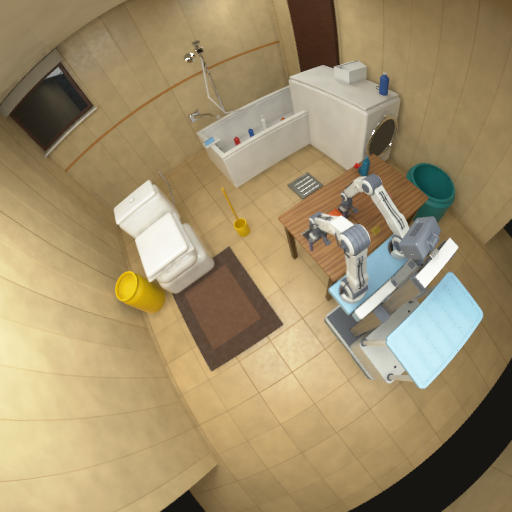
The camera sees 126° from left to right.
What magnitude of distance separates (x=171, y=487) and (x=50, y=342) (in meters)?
1.300

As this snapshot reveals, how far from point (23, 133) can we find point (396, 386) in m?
4.856

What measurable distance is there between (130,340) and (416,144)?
370.2cm

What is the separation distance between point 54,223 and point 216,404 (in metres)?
2.397

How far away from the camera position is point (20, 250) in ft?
3.670

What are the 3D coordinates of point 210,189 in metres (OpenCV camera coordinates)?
(-0.613, -0.896, 3.016)

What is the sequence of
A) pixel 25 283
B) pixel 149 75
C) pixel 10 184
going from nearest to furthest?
pixel 25 283, pixel 10 184, pixel 149 75

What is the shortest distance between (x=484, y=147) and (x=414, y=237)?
1.924m

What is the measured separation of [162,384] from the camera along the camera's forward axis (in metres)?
1.910

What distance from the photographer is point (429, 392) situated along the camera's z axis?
144.7 centimetres

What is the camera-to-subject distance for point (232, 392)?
6.276 ft

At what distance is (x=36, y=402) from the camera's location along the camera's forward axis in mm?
662

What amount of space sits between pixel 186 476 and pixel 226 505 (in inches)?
33.67

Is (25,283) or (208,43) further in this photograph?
(208,43)

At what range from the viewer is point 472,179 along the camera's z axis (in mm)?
1556

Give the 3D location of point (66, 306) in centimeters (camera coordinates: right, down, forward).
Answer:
(-148.6, 39.6, 137.6)

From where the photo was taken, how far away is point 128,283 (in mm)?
2126

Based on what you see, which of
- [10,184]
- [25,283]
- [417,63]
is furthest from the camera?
[417,63]

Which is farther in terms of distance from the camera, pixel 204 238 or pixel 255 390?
pixel 204 238

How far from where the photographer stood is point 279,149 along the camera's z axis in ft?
8.879

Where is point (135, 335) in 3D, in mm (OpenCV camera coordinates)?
(-1232, 813, 2072)

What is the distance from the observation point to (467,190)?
66.67 inches

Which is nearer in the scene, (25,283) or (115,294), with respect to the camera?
(25,283)
